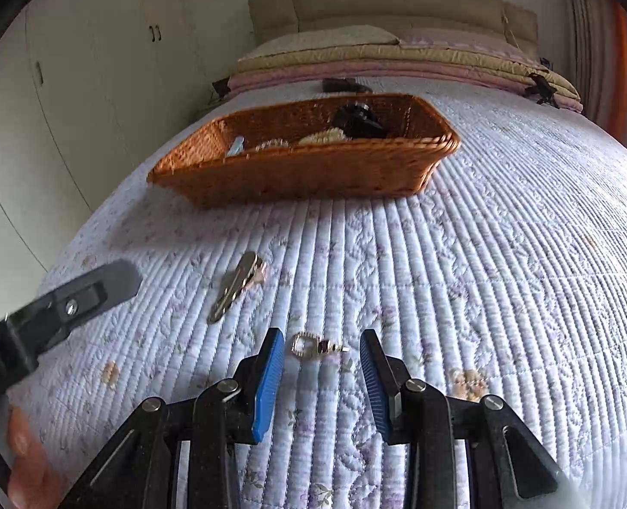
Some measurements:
The small gold earring at (316, 348) lies at roughly 140 millimeters from the camera.
The spot at (335, 325) appears at a camera distance of 148 millimeters.
In this image, the depth of the spot at (338, 440) is roughly 102 millimeters.
Going straight from the small gold earring at (316, 348) to the spot at (332, 305) covers 29 millimeters.
Looking at the spot at (495, 311) and the spot at (198, 111), what sits nearer the lens is the spot at (495, 311).
Along the depth axis, the spot at (317, 62) lies beyond the spot at (294, 196) by 649 millimeters.
The range from the camera to the spot at (332, 305) is 157 millimeters.
